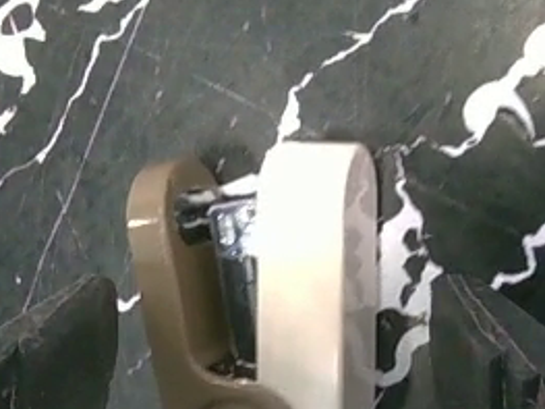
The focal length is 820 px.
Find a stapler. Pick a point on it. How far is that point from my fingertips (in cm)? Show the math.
Where the fingertips would meet: pixel (274, 290), depth ≈ 14.9 cm
Stapler: pixel (255, 275), depth ≈ 15.2 cm
Forward = object depth − fingertip depth = 15.2 − 14.9 = 0.3 cm
Right of the fingertips ≈ -0.4 cm
Down from the fingertips ≈ -0.3 cm
Straight-line distance = √(forward² + right² + down²) = √(0.3² + (-0.4)² + (-0.3)²) = 0.6 cm
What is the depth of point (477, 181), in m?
0.15
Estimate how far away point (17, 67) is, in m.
0.18
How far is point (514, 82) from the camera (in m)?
0.15
